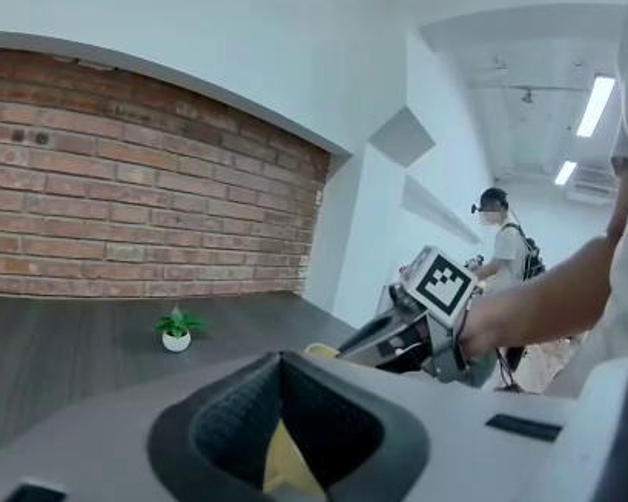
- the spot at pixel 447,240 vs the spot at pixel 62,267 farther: spot at pixel 447,240
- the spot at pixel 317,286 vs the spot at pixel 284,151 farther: spot at pixel 317,286
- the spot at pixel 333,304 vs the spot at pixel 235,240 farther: spot at pixel 333,304
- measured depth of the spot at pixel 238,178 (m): 0.769
